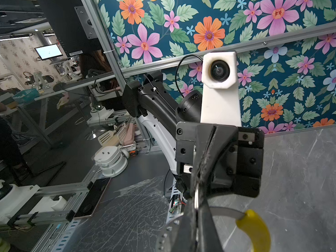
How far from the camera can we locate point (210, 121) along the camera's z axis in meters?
0.185

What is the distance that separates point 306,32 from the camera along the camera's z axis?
0.453m

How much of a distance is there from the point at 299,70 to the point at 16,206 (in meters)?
1.276

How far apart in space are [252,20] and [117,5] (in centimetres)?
48.9

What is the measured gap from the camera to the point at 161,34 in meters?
0.588

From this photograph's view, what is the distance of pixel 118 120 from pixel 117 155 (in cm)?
50.8

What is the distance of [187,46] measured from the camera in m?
0.592

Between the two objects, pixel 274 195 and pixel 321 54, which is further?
pixel 321 54

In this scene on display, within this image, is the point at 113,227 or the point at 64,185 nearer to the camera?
the point at 113,227

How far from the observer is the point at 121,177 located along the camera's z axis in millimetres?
742

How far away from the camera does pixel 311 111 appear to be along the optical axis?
0.612 metres

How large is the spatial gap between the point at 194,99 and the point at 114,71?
1.656 feet

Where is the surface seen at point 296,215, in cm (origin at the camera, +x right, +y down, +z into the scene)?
(36.7, 24.0, 38.4)

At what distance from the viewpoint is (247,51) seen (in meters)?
0.552

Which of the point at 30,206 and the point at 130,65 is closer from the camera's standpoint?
the point at 130,65

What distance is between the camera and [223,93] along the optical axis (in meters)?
0.172

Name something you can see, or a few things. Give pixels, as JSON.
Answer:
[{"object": "large thin grey keyring", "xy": [225, 212]}]

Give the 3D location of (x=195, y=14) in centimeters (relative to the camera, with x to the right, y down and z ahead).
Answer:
(10.3, -38.1, 53.0)
